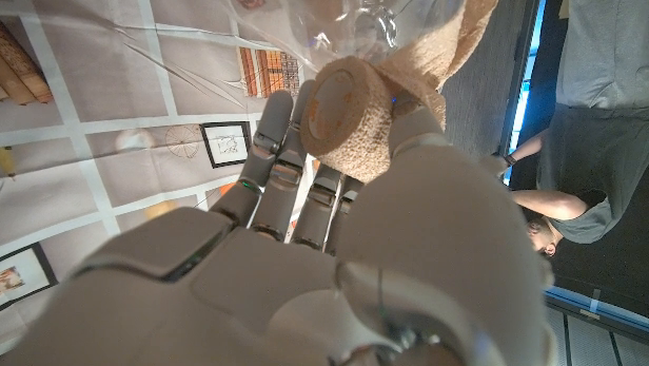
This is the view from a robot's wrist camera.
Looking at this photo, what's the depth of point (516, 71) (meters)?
1.515 meters

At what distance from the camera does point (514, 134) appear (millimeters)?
1581 millimeters

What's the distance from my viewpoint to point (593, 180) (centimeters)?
108.3 centimeters

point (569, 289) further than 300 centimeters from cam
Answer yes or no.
No

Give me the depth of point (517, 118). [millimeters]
1556 millimeters

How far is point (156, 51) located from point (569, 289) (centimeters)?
245.3 centimeters

